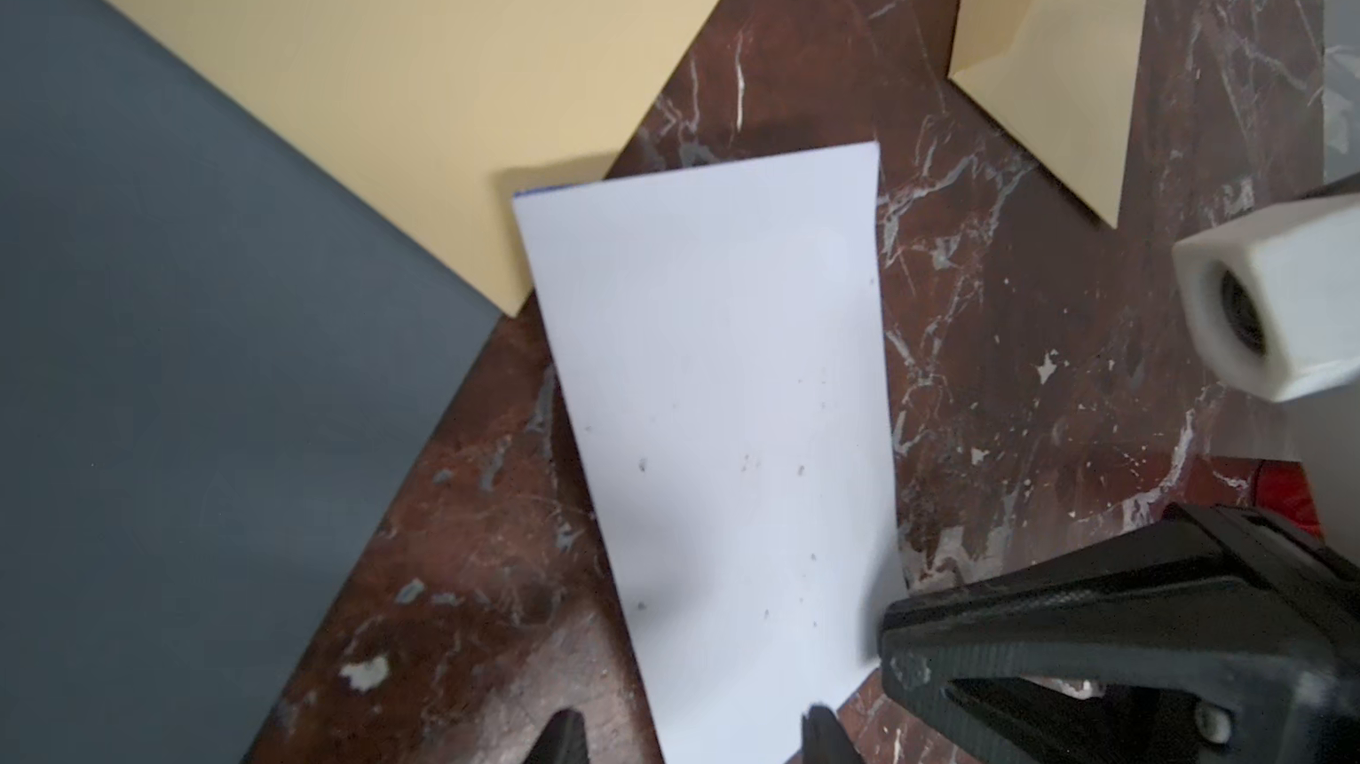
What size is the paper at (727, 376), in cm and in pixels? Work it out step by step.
Physical span: about 12.8 cm
Edges: (694, 169), (790, 756)
Span in pixels = sqrt((790 - 694)^2 + (756 - 169)^2) = 595 px
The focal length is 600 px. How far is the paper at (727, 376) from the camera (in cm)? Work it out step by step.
Distance from the camera = focal length * physical span / span in pixels = 600 * 12.8 / 595 = 12.9 cm
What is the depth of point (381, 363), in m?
0.094
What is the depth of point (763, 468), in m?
0.135
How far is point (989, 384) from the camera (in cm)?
19.2
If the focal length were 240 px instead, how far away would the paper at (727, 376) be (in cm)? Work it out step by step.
Distance from the camera = focal length * physical span / span in pixels = 240 * 12.8 / 595 = 5.2 cm
